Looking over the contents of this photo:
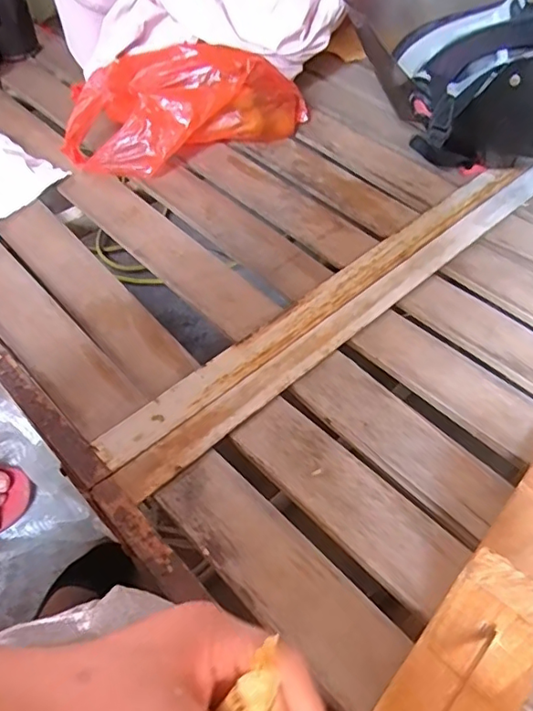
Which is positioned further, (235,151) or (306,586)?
(235,151)

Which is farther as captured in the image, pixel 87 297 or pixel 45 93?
pixel 45 93

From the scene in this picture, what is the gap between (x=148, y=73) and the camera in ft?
2.136

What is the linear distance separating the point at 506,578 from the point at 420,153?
57.5 centimetres

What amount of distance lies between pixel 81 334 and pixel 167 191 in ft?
0.739

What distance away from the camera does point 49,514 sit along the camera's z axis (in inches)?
27.88

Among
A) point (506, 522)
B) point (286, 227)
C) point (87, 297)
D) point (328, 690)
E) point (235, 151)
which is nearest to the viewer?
point (328, 690)

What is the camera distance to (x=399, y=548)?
1.220 feet

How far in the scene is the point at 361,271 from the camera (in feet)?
1.808

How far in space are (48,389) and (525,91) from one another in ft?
1.785

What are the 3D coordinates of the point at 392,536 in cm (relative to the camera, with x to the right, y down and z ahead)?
(8.8, 12.6, 37.7)

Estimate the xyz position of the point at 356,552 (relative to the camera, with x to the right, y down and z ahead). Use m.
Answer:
(0.062, 0.135, 0.372)

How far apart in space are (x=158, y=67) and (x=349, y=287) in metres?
0.364

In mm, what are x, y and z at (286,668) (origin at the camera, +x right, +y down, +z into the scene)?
(8, 123, 213)

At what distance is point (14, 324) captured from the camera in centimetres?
48.7

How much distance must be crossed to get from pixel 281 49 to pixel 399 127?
0.180 m

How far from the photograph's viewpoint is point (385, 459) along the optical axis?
16.37 inches

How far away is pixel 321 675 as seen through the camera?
0.319 metres

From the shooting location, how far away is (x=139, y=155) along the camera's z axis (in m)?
0.616

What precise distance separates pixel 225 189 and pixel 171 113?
0.103 metres

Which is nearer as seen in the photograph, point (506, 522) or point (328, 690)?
point (328, 690)

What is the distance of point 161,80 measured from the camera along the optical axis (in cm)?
64.3

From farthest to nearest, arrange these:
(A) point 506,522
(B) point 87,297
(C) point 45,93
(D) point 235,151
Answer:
(C) point 45,93 > (D) point 235,151 > (B) point 87,297 > (A) point 506,522
